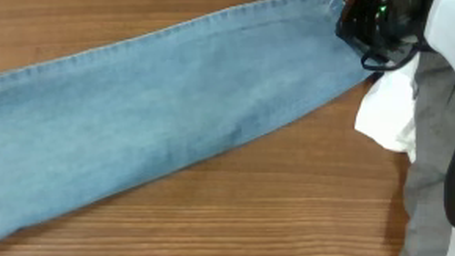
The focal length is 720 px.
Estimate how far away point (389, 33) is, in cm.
83.4
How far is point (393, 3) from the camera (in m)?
0.830
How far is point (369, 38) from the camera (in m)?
0.881
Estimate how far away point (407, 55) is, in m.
0.895
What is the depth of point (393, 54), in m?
0.891
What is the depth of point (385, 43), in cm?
86.2
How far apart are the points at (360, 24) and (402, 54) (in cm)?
6.8
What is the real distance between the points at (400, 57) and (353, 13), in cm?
8.3
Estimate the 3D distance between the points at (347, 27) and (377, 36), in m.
0.038
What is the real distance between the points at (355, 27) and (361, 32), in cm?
1.0
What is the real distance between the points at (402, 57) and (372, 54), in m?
0.036
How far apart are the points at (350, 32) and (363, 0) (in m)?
0.042
